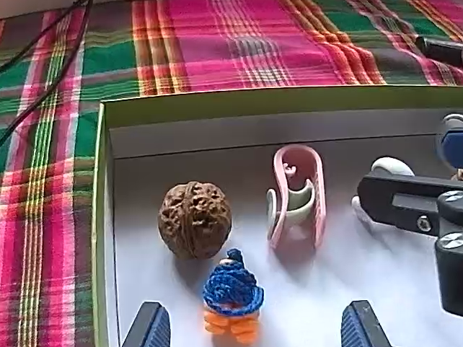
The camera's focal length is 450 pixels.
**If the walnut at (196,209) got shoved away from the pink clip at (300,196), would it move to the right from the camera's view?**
no

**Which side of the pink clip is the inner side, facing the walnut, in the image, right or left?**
left

